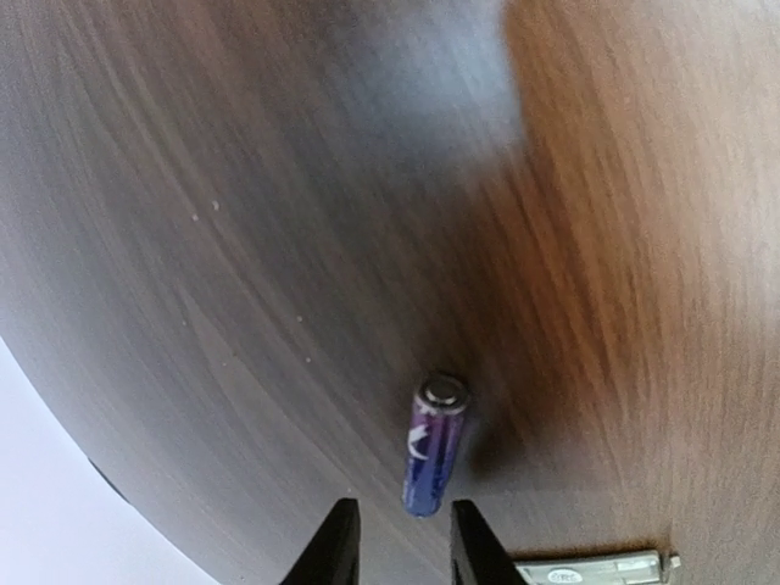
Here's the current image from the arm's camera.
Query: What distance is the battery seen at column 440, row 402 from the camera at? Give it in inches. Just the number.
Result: 3.0
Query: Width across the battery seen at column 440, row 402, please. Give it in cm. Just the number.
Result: 1.0
